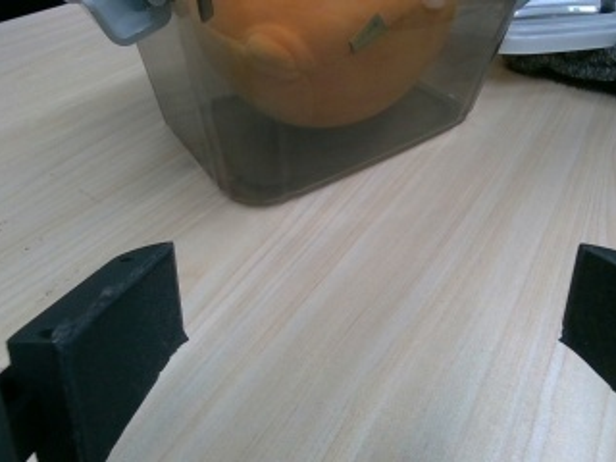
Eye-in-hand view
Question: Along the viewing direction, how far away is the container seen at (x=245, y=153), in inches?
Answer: Maybe 8.2 in.

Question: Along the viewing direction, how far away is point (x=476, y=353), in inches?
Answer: Maybe 7.0 in.

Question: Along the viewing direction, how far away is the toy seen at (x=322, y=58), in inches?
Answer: Maybe 7.3 in.

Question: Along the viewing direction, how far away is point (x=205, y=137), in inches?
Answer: Maybe 8.3 in.

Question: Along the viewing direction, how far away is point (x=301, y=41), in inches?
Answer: Maybe 6.9 in.

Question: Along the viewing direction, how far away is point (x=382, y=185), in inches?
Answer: Maybe 9.9 in.

